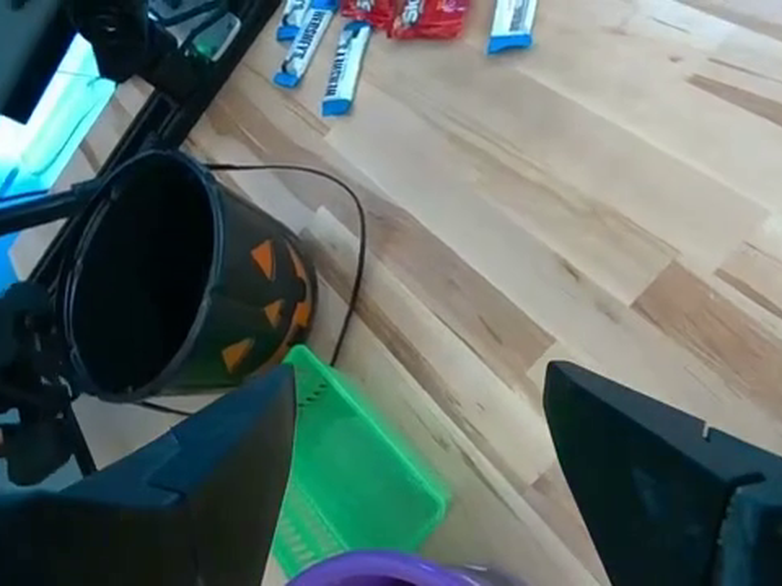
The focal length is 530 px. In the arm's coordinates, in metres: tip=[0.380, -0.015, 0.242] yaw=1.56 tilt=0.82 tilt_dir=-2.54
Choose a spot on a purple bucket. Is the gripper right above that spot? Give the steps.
Purple bucket: pixel (375, 562)
Where the gripper would land: (618, 427)
Gap right in the picture ≈ -0.087 m
Gap up in the picture ≈ -0.061 m
Picture right, in the arm's axes = (cos(yaw), sin(yaw)) = (cos(1.56), sin(1.56)) = (0.011, 1.000)
Picture up, in the arm's axes = (-sin(yaw), cos(yaw)) = (-1.000, 0.011)
Move = gap right × picture right + gap up × picture up = -0.087 × (0.011, 1.000) + (-0.061) × (-1.000, 0.011) = (0.060, -0.088) m
Goal = tip + move = (0.380, -0.015) + (0.060, -0.088) = (0.440, -0.103) m
Distance to move = √(0.060² + (-0.088)²) = 0.107 m
Lined up (within 0.02 m)? 0.107 ≥ 0.02, so no
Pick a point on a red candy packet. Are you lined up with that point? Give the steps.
Red candy packet: pixel (429, 25)
Where the gripper would land: (618, 427)
Gap right in the picture ≈ -0.108 m
Gap up in the picture ≈ 0.331 m
Picture right, in the arm's axes = (cos(yaw), sin(yaw)) = (cos(1.56), sin(1.56)) = (0.011, 1.000)
Picture up, in the arm's axes = (-sin(yaw), cos(yaw)) = (-1.000, 0.011)
Move = gap right × picture right + gap up × picture up = -0.108 × (0.011, 1.000) + 0.331 × (-1.000, 0.011) = (-0.332, -0.104) m
Goal = tip + move = (0.380, -0.015) + (-0.332, -0.104) = (0.048, -0.119) m
Distance to move = √((-0.332)² + (-0.104)²) = 0.348 m
Lined up (within 0.02 m)? 0.348 ≥ 0.02, so no
